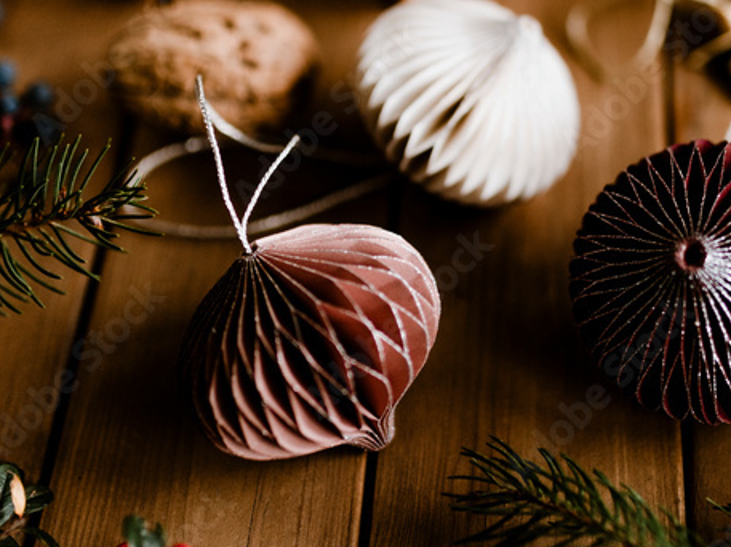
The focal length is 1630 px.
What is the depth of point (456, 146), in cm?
31.5
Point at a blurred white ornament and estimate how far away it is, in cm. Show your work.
Pixel: (467, 98)
Edge pixels: (371, 26), (565, 171)
Apparent span = √((565 - 371)² + (171 - 26)²) = 242 px
Physical span ≈ 4.7 cm
Depth = focal length × physical span / apparent span = 1630 × 4.7 / 242 = 31.7 cm
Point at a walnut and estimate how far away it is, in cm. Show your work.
Pixel: (216, 51)
Edge pixels: (111, 66), (317, 56)
Apparent span = √((317 - 111)² + (66 - 56)²) = 206 px
Physical span ≈ 4.2 cm
Depth = focal length × physical span / apparent span = 1630 × 4.2 / 206 = 33.2 cm
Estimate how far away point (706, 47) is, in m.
0.356
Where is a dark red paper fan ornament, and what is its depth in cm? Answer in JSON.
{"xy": [712, 280], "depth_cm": 28.7}
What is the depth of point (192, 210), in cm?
33.8
